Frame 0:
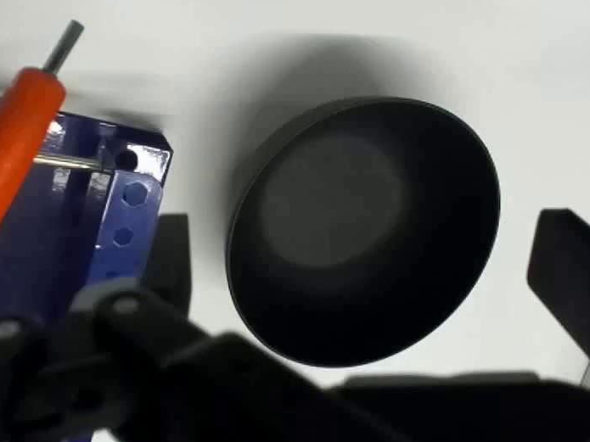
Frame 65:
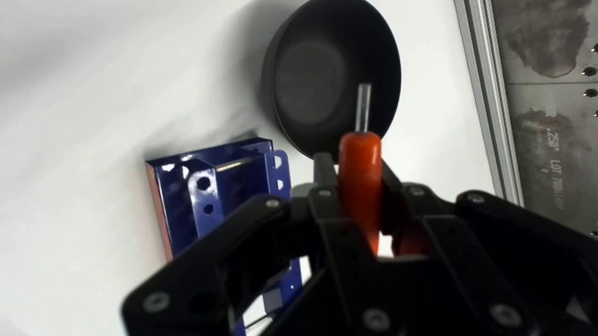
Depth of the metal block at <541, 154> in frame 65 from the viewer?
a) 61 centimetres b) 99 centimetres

a)

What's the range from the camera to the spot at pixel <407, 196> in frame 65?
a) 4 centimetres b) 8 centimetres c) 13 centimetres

c)

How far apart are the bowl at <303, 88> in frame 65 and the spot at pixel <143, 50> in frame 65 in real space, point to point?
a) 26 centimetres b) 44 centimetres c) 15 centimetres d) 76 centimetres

c)

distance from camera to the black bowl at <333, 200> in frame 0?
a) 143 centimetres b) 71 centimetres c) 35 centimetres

c)

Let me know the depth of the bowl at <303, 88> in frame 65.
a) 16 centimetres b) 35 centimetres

b)

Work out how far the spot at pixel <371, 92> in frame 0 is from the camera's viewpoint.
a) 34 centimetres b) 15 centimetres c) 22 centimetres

a)

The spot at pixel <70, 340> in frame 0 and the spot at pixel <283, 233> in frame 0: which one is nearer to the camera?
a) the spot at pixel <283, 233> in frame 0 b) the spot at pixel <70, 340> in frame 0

b)

